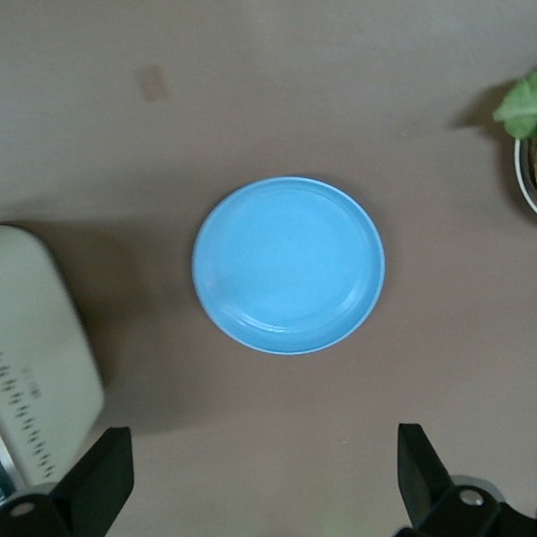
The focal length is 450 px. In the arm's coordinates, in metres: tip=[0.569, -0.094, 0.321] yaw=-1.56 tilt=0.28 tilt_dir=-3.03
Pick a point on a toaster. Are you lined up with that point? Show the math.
Toaster: at (13, 389)
Spot straight below the gripper: (276, 213)
Gap right in the image ~ -0.221 m
Gap up in the image ~ -0.108 m
Image right, in the arm's axes = (cos(yaw), sin(yaw)) = (cos(-1.56), sin(-1.56)) = (0.011, -1.000)
Image up, in the arm's axes = (-sin(yaw), cos(yaw)) = (1.000, 0.011)
Move = gap right * image right + gap up * image up = -0.221 * (0.011, -1.000) + (-0.108) * (1.000, 0.011) = (-0.110, 0.220) m
New position = tip + move = (0.569, -0.094) + (-0.110, 0.220) = (0.459, 0.126) m
Distance to move = sqrt((-0.110)**2 + 0.220**2) = 0.246 m
Lined up (within 0.02 m)? 0.246 >= 0.02, so no
